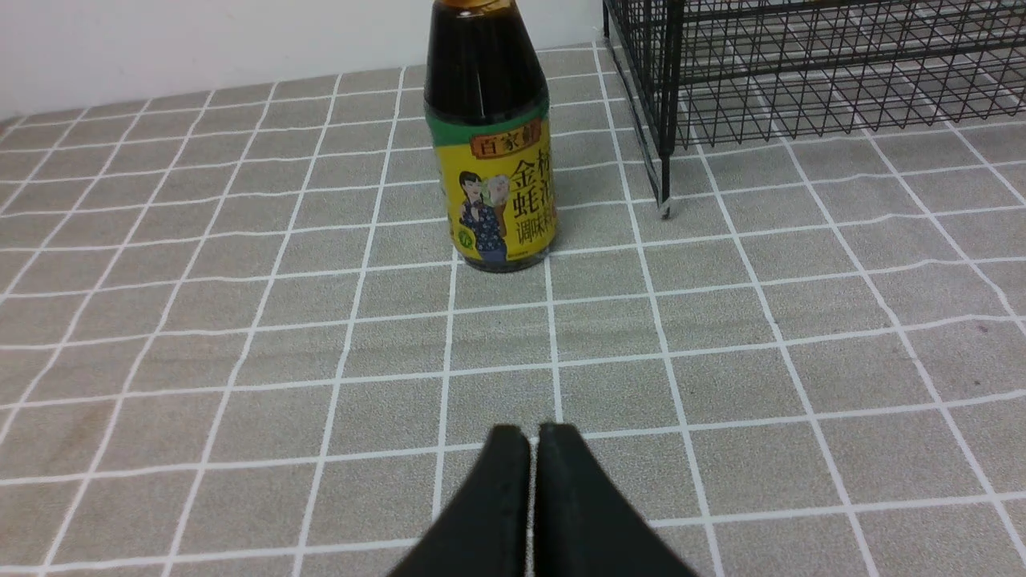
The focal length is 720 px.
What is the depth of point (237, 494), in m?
0.28
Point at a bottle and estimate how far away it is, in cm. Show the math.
Pixel: (491, 159)
Opposite edges: (432, 138), (549, 131)
Span in the image = √((549 - 432)² + (138 - 131)²) = 117 px
True span ≈ 5.3 cm
Depth = focal length · true span / span in the image = 720 · 5.3 / 117 = 32.6 cm
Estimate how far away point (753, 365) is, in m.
0.31
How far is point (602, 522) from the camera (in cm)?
8.4
